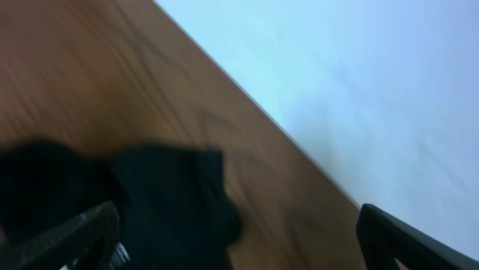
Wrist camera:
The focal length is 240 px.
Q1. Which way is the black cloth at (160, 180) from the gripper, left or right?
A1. Left

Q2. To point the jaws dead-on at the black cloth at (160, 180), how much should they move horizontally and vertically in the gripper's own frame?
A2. Left 3.7 inches, down 4.1 inches

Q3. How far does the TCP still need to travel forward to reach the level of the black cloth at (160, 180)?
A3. 6.8 inches

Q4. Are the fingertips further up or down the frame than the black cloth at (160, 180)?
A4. Down

